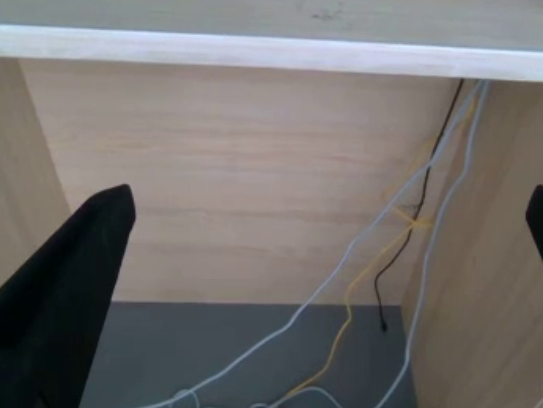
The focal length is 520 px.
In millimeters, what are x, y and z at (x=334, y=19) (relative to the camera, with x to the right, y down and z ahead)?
(41, -116, 338)

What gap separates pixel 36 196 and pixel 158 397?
0.539 m

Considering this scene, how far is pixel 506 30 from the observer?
0.337m

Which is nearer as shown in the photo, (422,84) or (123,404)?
(422,84)

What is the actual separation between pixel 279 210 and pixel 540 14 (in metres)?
0.807

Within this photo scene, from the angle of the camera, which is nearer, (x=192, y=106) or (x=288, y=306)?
(x=192, y=106)

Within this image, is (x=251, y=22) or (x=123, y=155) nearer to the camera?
(x=251, y=22)

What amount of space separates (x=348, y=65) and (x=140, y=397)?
1.086 meters

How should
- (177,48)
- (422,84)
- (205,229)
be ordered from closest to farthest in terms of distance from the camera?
(177,48) → (422,84) → (205,229)

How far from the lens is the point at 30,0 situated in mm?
334

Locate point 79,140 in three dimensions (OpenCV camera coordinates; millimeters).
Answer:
(-357, -116, 1017)

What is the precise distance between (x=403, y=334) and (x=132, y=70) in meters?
0.879

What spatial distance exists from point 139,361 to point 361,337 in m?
0.542

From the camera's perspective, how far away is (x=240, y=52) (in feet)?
1.067

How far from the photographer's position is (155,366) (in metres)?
1.262

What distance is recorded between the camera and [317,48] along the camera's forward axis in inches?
12.75

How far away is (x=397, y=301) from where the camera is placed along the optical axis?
1316 millimetres

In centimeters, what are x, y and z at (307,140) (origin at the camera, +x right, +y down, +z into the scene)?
(7.2, -11.7, 99.9)

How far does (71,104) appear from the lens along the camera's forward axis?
3.149 feet

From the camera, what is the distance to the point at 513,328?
78.4cm

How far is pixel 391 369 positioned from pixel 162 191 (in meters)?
0.678

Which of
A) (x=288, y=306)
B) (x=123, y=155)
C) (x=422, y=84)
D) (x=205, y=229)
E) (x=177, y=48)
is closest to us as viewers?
(x=177, y=48)

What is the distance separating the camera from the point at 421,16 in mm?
347
